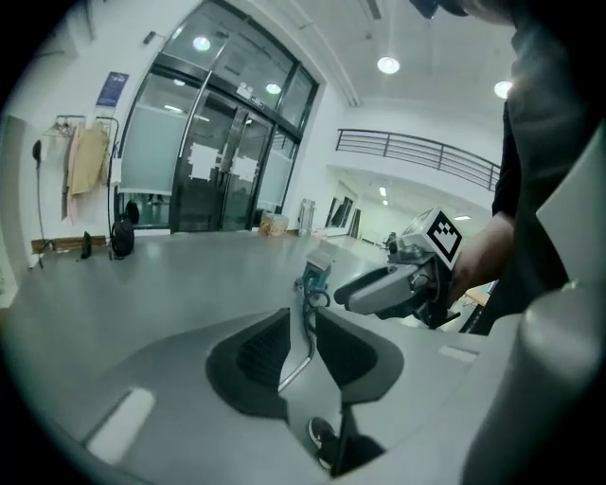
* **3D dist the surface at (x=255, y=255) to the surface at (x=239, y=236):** 0.81 metres
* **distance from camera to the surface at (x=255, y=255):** 2.19 metres
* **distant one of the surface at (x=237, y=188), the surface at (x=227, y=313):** the surface at (x=237, y=188)
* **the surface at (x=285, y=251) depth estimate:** 2.71 metres
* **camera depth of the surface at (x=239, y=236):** 2.72 metres
